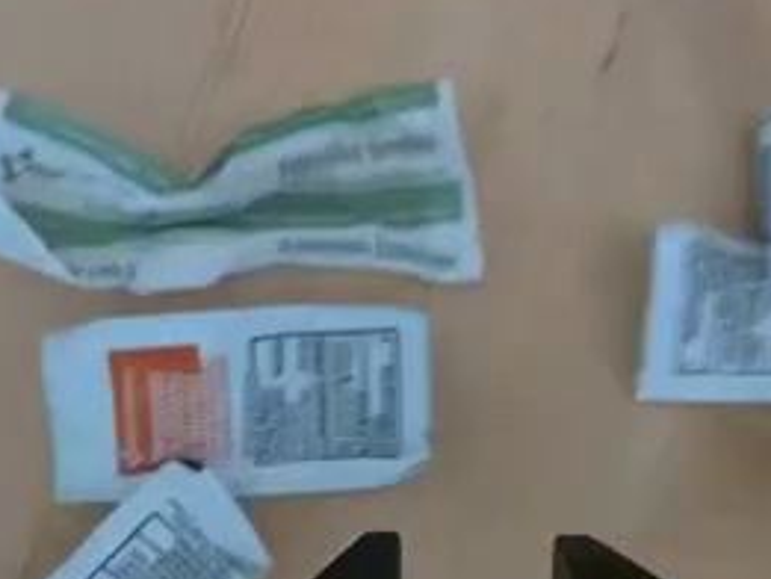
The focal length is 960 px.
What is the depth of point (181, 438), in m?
0.149
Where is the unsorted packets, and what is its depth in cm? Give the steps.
Pixel: (240, 403)
Endpoints: (46, 408), (429, 395)
Size in pixels = √((429 − 46)² + (408 − 395)²) = 383 px
True size ≈ 6.0 cm
Distance from the camera = focal length × true size ÷ size in pixels = 960 × 6.0 ÷ 383 = 15.0 cm
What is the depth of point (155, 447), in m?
0.149
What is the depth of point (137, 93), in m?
0.146
